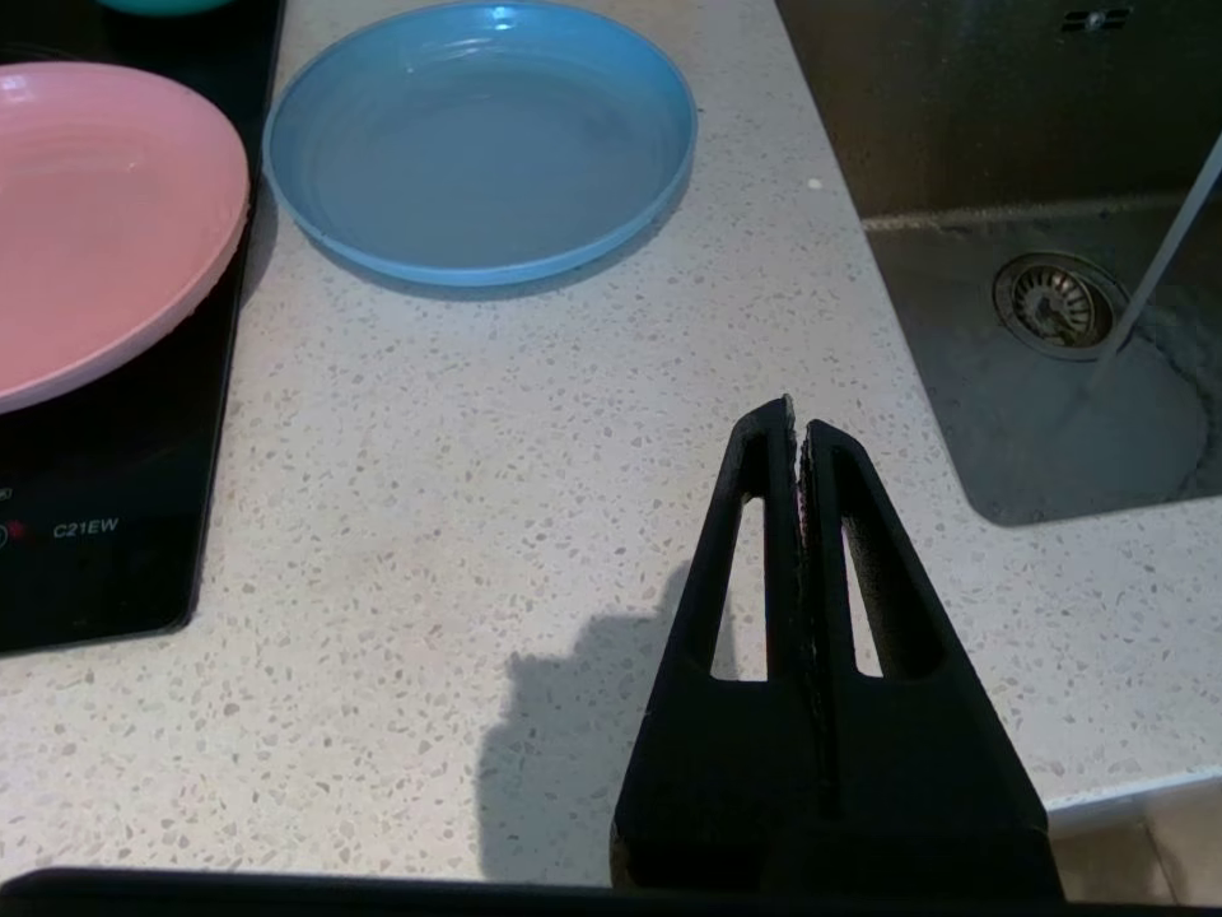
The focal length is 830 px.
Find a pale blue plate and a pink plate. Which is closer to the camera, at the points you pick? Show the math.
Pale blue plate: pixel (479, 142), depth: about 40.5 cm
Pink plate: pixel (71, 167), depth: about 36.2 cm
Compare the depths: 36.2 < 40.5
Closer to the camera: pink plate
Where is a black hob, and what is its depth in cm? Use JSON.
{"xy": [54, 492], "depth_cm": 29.1}
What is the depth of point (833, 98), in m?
0.598
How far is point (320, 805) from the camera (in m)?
0.247
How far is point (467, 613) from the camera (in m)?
0.280
